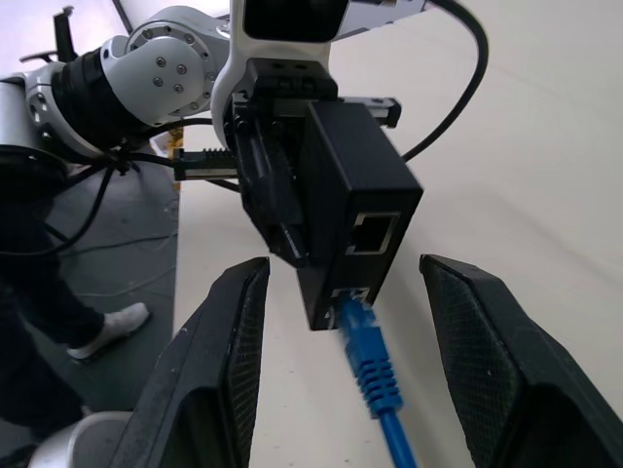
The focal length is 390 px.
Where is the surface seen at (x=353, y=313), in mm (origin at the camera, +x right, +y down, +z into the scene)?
(14, 23, 112)

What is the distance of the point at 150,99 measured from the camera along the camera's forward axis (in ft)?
0.723

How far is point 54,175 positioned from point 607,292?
0.323 meters

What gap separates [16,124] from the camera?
219 mm

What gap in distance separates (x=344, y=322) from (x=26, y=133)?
220 mm

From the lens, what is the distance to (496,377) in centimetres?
6.4

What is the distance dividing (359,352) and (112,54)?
21.0 centimetres

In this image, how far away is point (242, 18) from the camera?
149 mm

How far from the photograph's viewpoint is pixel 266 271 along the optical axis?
0.104m

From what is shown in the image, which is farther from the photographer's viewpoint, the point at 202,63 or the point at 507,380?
the point at 202,63

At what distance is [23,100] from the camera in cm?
22.6

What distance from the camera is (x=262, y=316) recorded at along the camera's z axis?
9.7cm

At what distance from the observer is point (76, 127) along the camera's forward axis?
0.224 metres

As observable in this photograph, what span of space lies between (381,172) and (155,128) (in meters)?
0.195

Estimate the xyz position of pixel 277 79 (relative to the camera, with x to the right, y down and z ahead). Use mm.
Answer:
(-11, -58, 145)

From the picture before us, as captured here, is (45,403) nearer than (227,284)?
No

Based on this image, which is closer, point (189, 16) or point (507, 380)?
point (507, 380)
